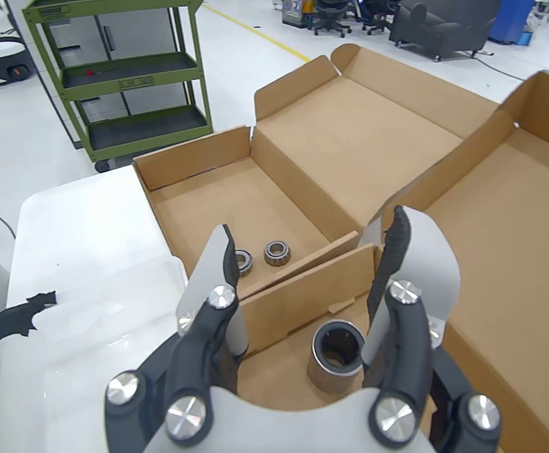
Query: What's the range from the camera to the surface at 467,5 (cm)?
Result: 208.2
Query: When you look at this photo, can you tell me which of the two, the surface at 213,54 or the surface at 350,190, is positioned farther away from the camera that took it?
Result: surface at 213,54
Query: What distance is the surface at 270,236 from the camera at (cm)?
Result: 42.3
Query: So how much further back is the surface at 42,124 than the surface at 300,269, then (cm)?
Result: 163.4
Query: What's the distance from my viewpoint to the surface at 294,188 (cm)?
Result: 45.3
